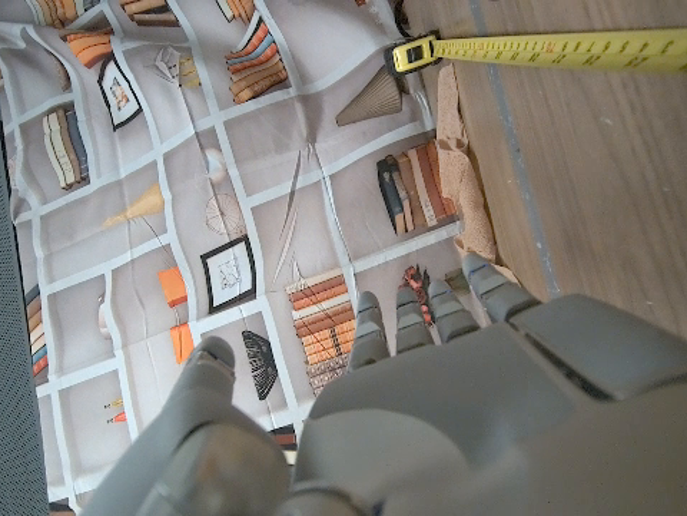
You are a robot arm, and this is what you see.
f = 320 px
the depth at point (113, 393)?
(a) 61 centimeters (b) 226 centimeters (c) 434 centimeters (d) 118 centimeters

(a)

does point (511, 158) exceed 50 centimeters in distance from the camera
(a) No (b) Yes

(a)

Quick one: depth of point (153, 156)?
(a) 110 centimeters (b) 37 centimeters (c) 64 centimeters

(c)

Compare point (404, 241) with point (588, 111): which one is closer to the camera?
(a) point (588, 111) (b) point (404, 241)

(a)

Let me know whether point (266, 326) is farther from the camera than 40 centimeters.
(a) No (b) Yes

(b)

